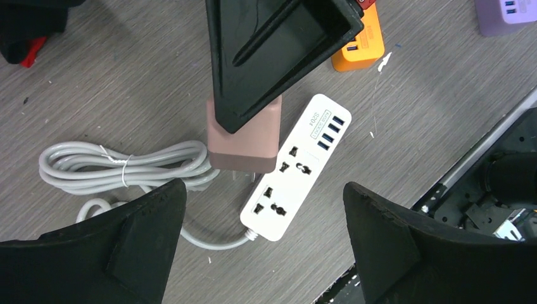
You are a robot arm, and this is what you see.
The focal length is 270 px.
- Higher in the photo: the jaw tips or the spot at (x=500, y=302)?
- the jaw tips
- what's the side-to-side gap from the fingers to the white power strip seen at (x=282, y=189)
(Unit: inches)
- 0.7 inches right
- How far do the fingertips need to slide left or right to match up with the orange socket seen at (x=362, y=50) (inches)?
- 4.1 inches right
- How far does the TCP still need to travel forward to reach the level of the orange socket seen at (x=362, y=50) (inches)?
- 7.5 inches
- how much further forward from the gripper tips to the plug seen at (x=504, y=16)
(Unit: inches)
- 9.5 inches
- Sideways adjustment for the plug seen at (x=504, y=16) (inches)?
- 10.8 inches right
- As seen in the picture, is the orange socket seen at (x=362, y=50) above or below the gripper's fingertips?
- above
